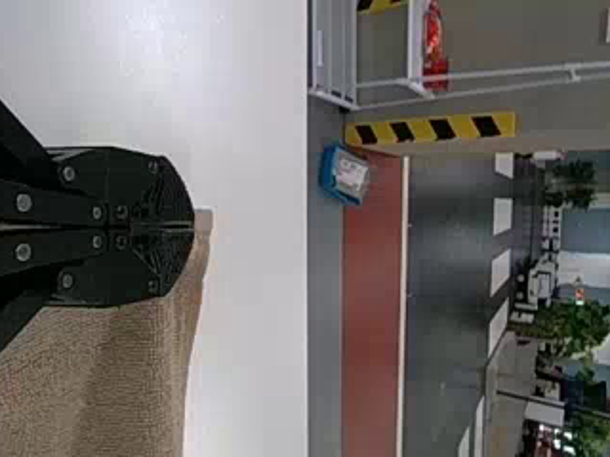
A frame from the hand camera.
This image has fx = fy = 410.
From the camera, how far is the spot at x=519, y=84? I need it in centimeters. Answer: 150.8
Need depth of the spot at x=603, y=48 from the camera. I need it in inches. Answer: 56.6
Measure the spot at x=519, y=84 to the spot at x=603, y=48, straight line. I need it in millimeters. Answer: 317
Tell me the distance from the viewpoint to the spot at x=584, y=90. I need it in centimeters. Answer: 147.2
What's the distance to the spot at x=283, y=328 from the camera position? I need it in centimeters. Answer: 37.2
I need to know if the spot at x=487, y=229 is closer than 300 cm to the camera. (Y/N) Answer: N.
